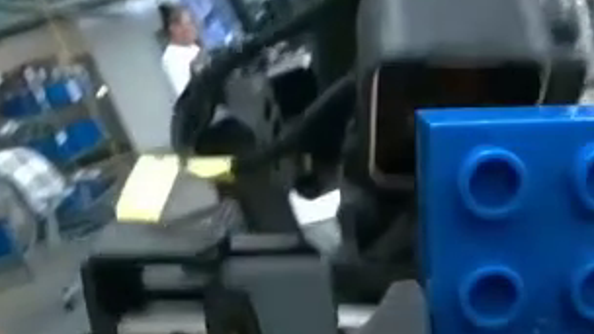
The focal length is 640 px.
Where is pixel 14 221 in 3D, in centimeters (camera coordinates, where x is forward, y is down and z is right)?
(426.9, 34.8, -169.6)

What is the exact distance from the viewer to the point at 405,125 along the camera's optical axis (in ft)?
0.526

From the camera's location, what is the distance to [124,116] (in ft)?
15.945

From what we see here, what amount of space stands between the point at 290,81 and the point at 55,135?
4774 millimetres

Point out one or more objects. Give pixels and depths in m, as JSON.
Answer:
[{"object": "blue two-by-four block", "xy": [532, 309], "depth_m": 0.081}]

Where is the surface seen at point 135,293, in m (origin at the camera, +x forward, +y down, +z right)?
(0.175, 0.033, -0.041)

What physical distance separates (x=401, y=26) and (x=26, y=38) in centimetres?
512.9

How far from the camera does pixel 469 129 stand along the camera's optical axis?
81 millimetres

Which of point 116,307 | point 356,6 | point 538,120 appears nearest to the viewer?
point 538,120

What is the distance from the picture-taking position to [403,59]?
0.500ft

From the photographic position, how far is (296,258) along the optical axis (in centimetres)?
16.6

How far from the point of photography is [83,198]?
4.358 m

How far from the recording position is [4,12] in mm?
4845

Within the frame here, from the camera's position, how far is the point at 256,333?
6.02 inches

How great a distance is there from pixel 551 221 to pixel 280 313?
8.6 centimetres

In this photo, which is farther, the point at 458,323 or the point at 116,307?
the point at 116,307

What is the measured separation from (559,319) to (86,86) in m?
4.980

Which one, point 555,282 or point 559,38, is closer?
point 555,282
